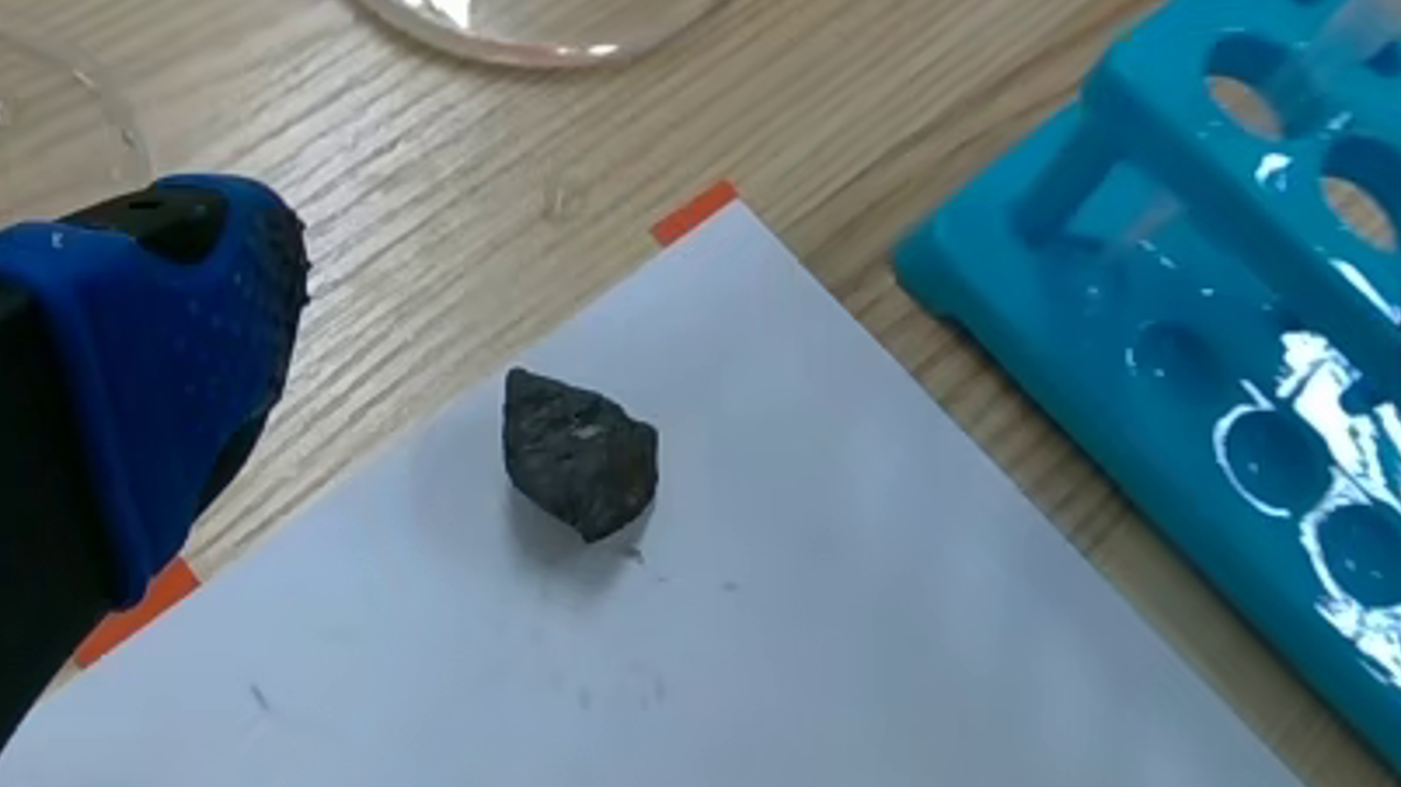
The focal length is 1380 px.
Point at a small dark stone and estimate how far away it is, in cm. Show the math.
Position in the image: (576, 457)
Edge pixels: (506, 404), (645, 503)
Span in the image = √((645 − 506)² + (503 − 404)²) = 171 px
Physical span ≈ 2.7 cm
Depth = focal length × physical span / span in the image = 1380 × 2.7 / 171 = 21.8 cm
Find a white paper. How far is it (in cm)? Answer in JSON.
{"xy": [723, 771], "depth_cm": 20.7}
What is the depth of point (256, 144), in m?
0.24
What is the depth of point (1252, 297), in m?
0.25
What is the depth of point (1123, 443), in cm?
23.2
